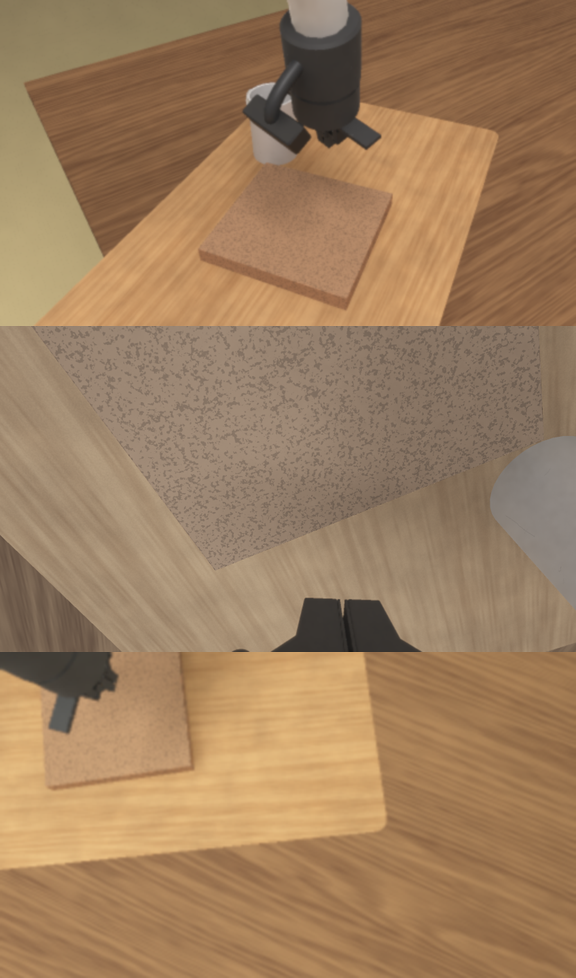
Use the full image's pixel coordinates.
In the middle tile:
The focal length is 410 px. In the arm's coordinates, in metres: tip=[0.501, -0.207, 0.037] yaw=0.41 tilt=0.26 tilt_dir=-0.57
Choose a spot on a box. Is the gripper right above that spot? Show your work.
Box: at (301, 416)
Going straight down, the gripper lands at: (289, 439)
Gap right in the image: about 0.005 m
Gap up in the image: about 0.012 m
Image right, in the arm's axes = (cos(yaw), sin(yaw)) = (cos(0.41), sin(0.41)) = (0.917, 0.399)
Image up, in the arm's axes = (-sin(yaw), cos(yaw)) = (-0.399, 0.917)
Move = gap right * image right + gap up * image up = 0.005 * (0.917, 0.399) + 0.012 * (-0.399, 0.917) = (0.000, 0.013) m
New position = tip + move = (0.501, -0.207) + (0.000, 0.013) = (0.501, -0.194) m
Distance to move = sqrt(0.000^2 + 0.013^2) = 0.013 m
Lined up (within 0.02 m)? 0.013 < 0.02, so yes
